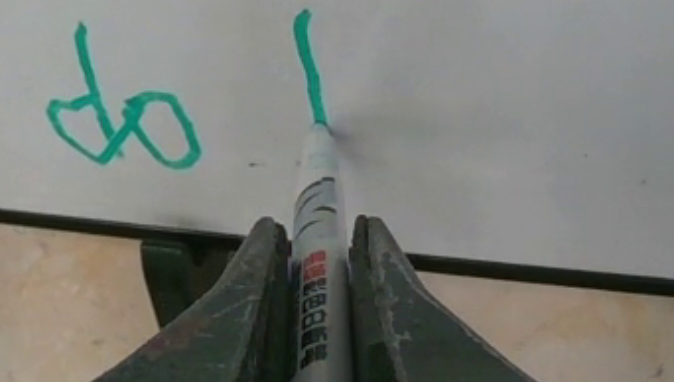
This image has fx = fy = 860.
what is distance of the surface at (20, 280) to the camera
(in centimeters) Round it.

27

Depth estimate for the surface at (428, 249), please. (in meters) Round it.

0.23

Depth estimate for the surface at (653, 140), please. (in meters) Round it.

0.19

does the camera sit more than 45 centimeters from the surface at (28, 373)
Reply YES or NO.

NO

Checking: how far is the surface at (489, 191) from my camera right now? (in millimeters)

210

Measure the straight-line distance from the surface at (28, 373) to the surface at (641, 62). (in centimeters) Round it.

20

